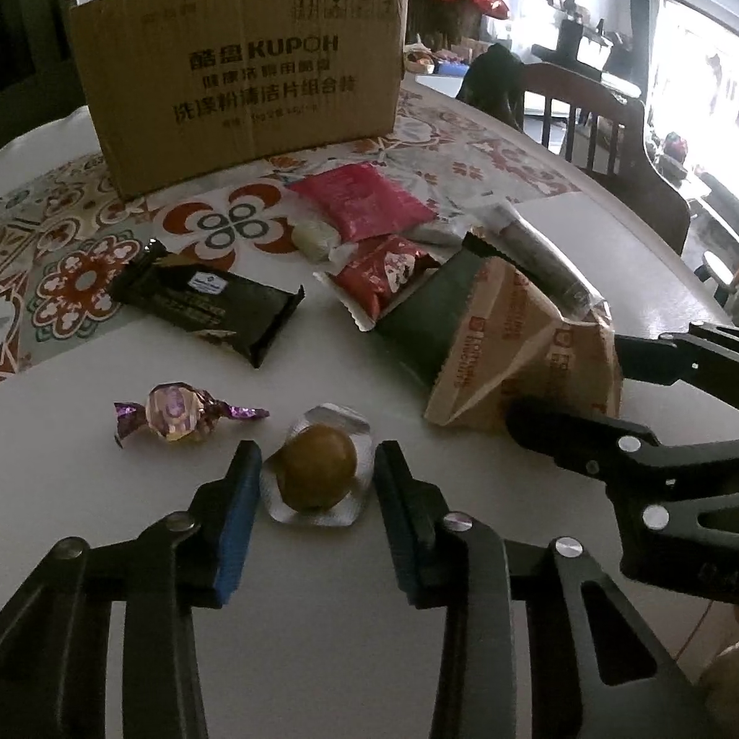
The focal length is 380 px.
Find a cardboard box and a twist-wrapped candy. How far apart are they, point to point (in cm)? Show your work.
Cardboard box: at (210, 72), depth ≈ 18.1 cm
Twist-wrapped candy: at (175, 413), depth ≈ 12.0 cm
Difference across the image ≈ 19.6 cm
Depth difference = 18.1 - 12.0 = 6.1 cm
Distance = √(difference across the image² + depth difference²) = √(19.6² + 6.1²) = 20.5 cm
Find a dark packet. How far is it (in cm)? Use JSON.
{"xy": [227, 310], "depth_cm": 15.5}
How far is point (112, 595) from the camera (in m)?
0.060
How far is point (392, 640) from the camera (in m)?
0.091
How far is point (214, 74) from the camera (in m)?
0.184
